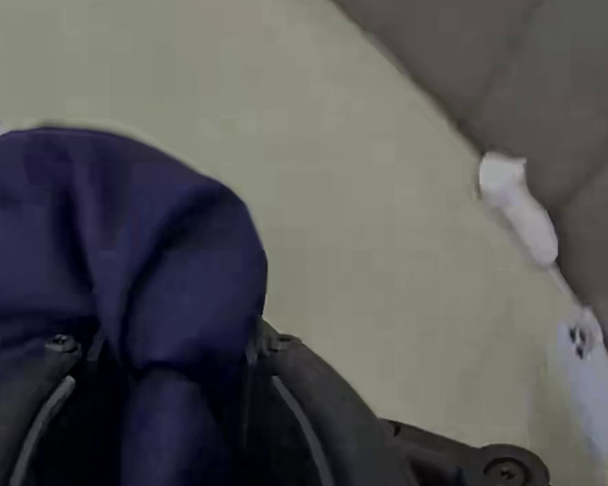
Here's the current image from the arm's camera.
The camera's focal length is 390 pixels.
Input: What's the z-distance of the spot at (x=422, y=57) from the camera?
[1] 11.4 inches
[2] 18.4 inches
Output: 2
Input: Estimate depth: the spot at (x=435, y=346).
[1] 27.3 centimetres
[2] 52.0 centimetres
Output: 1
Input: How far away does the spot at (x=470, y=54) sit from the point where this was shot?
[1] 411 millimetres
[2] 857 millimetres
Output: 1
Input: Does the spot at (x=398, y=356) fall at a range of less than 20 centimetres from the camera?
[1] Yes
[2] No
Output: 2
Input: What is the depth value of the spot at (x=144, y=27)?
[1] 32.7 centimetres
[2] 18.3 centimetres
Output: 1
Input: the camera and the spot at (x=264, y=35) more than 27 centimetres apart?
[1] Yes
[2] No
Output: 1
